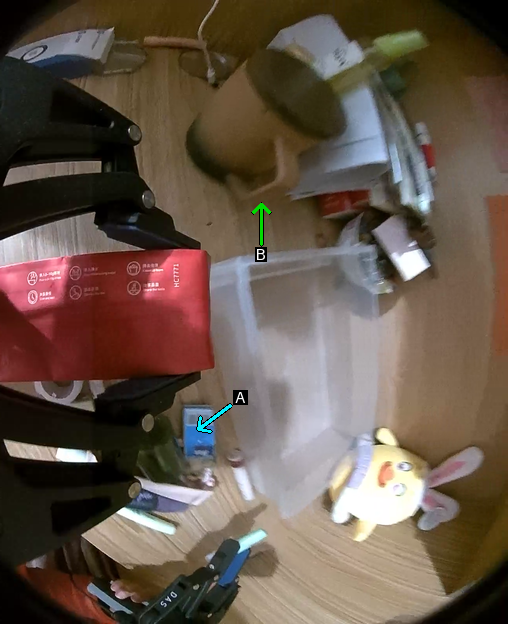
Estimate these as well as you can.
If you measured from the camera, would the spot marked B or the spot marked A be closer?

It looks like the spot marked A is nearer.

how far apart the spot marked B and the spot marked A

It's about 22.6 cm.

